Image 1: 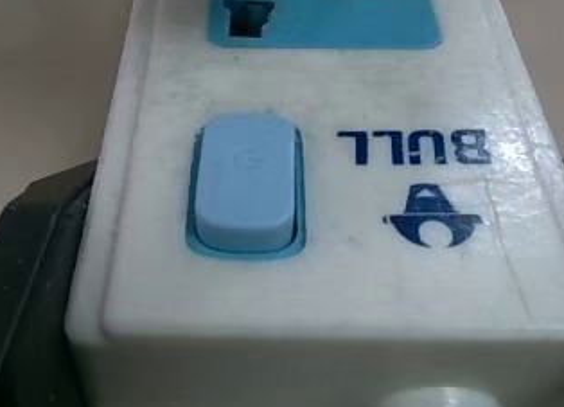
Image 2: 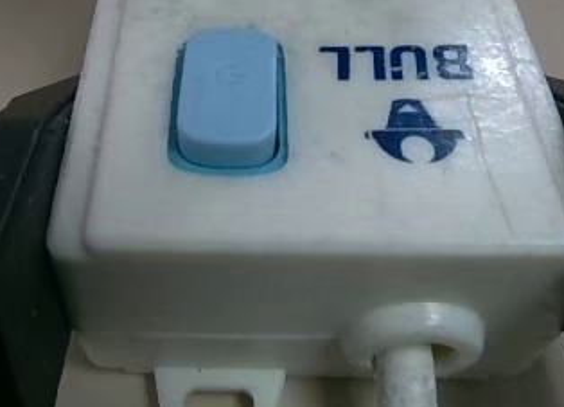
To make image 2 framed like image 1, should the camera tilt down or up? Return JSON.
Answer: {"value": "up"}
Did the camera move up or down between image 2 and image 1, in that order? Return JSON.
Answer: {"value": "up"}
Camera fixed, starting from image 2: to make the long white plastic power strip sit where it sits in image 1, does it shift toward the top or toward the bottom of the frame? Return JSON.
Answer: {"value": "toward the bottom"}
